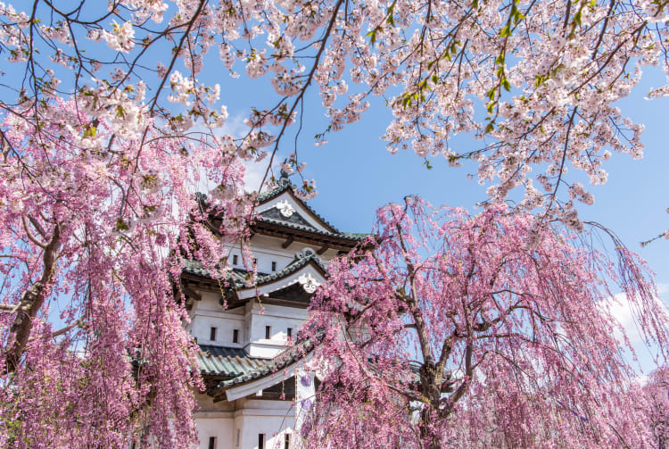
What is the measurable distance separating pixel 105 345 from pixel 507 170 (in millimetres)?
4443

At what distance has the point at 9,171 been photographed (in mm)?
3855

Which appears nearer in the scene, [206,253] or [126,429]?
[126,429]

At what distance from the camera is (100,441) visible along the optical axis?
3.93 metres

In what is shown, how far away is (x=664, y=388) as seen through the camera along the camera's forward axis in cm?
1292

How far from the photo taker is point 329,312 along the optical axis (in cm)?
725

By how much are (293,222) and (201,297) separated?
377 cm

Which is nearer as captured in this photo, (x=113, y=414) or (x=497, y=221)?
(x=113, y=414)

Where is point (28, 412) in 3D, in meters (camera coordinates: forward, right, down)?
(4.48, -3.46, 2.13)

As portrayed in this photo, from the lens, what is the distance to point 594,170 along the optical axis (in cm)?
449

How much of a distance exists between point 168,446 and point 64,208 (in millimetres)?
2919

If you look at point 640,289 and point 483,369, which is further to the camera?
point 483,369

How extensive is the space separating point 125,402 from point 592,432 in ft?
19.2

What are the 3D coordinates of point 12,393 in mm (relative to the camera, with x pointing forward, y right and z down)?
(4469, -3624, 1900)

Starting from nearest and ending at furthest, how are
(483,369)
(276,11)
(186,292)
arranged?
(276,11)
(483,369)
(186,292)

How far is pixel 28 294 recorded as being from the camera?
4.38 metres

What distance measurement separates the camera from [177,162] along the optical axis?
5422mm

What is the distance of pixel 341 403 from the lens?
6.08m

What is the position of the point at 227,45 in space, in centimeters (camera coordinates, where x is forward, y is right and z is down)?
(345, -93, -155)

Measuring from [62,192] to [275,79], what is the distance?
277 centimetres

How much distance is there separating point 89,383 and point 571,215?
5.22m

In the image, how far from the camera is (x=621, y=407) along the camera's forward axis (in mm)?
5199

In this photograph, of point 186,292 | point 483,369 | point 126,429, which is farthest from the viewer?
point 186,292
